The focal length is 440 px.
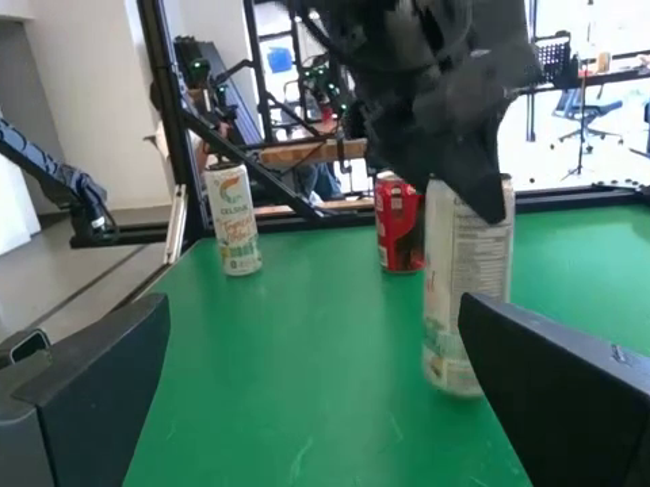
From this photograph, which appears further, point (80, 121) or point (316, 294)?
point (80, 121)

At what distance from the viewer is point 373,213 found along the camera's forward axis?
30.93 inches

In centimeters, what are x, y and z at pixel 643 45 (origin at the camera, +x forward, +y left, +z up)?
(347.3, -235.3, 147.2)

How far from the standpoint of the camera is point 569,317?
0.442 meters

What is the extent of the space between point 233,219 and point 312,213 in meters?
0.222

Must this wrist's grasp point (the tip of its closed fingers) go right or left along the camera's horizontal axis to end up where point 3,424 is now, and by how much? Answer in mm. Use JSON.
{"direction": "left", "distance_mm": 38}

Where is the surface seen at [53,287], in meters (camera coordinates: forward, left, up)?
(2.719, 1.778, -0.288)

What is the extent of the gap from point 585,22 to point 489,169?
398.5 cm

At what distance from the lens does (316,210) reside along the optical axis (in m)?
0.803

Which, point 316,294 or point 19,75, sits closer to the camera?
point 316,294

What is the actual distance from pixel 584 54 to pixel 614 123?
0.637m

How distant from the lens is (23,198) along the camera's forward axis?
3.736m

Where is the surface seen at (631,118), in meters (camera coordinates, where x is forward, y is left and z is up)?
(3.722, -2.433, 0.999)

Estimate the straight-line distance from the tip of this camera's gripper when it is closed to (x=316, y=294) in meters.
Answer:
0.450

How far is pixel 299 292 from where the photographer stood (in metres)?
0.561

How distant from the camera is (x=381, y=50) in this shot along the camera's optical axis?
25.9cm

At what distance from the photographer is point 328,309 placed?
0.515 metres

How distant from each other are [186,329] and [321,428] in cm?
23.3

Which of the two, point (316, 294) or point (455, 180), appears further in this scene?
point (316, 294)

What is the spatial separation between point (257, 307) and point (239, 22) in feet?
11.875

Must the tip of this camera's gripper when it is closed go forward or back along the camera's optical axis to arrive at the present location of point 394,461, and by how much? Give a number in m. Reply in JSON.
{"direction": "forward", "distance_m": 0.190}

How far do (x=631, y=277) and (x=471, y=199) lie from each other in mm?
345

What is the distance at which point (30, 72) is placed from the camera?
12.603ft

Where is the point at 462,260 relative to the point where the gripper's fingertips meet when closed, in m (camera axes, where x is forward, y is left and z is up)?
(0.182, -0.087, 0.008)

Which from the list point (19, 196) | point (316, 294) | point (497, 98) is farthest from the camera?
point (19, 196)

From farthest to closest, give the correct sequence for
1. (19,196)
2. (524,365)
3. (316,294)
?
(19,196) → (316,294) → (524,365)

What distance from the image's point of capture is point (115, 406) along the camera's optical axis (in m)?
0.076
